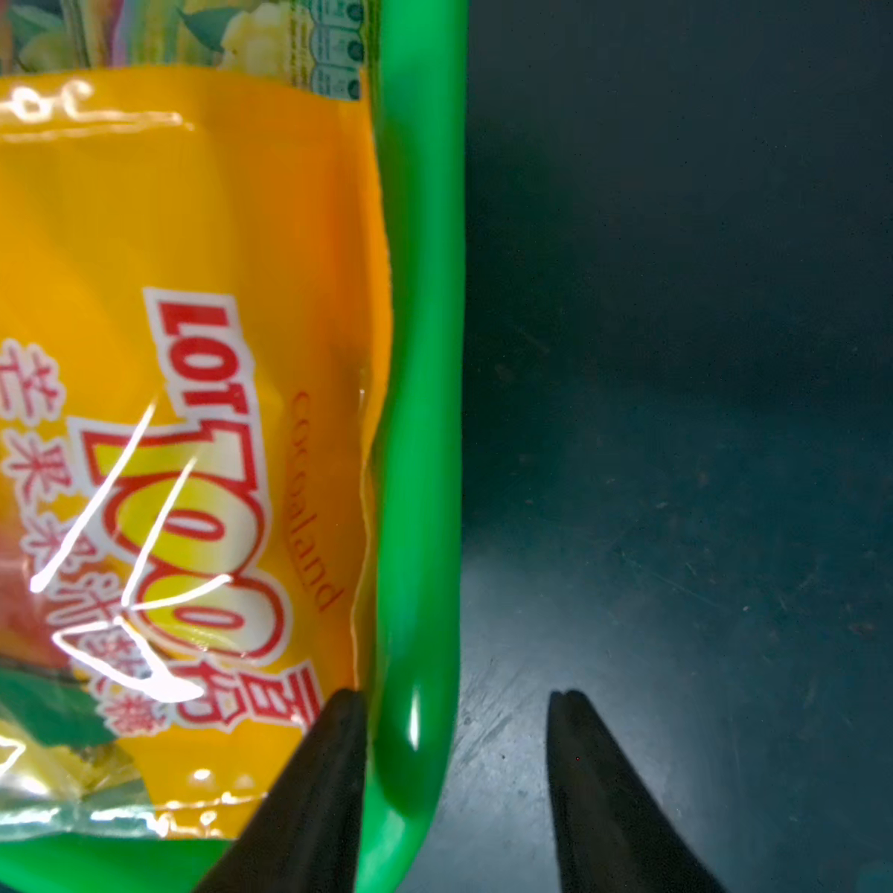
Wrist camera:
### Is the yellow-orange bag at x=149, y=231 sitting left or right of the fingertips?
left

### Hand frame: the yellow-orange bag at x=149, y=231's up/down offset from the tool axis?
Move 0.080 m up.

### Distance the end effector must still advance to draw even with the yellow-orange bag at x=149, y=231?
Close to 0.025 m.

